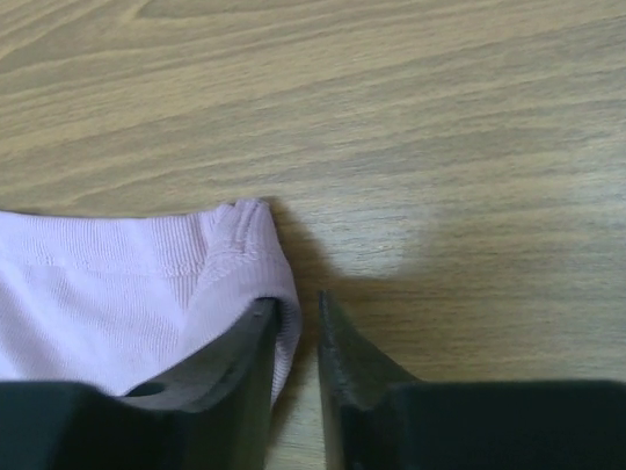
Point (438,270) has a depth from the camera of 14.8 cm.
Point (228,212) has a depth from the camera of 17.6 cm.
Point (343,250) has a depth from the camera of 16.1 cm.
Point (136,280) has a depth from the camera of 19.5 cm.
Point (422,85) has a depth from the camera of 14.7 cm.
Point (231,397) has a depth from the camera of 6.9 cm.
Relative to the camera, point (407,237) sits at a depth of 15.2 cm.
